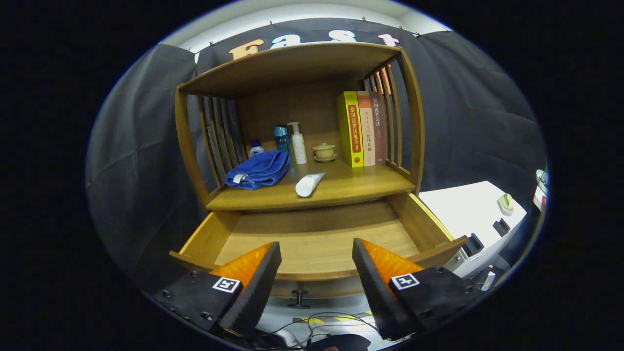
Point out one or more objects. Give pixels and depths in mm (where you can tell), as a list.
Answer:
- white table (470, 209)
- lidded ceramic cup (324, 151): 566 mm
- wooden drawer (419, 222)
- white pump bottle (298, 143): 593 mm
- small blue-capped bottle (255, 147): 604 mm
- white tube (308, 185): 341 mm

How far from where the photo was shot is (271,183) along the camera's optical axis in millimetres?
421

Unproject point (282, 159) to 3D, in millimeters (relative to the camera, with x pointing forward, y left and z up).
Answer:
(480, 106, 81)

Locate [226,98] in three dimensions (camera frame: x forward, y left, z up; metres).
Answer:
(0.493, 0.372, 0.398)

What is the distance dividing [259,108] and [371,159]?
50.7 centimetres

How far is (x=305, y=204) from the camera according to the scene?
322mm

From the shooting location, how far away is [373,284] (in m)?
0.072

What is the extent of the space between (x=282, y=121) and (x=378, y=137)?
1.265ft

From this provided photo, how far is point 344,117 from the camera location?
1.520 ft

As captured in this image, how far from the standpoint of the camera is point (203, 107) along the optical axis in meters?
0.356

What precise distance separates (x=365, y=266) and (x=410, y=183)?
306 mm

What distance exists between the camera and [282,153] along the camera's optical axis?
1.642 ft

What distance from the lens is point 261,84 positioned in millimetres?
461

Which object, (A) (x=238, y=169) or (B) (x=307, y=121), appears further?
(B) (x=307, y=121)

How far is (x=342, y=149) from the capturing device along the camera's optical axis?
639mm

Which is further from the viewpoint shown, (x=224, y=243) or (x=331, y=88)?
(x=331, y=88)

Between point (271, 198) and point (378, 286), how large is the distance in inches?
12.59
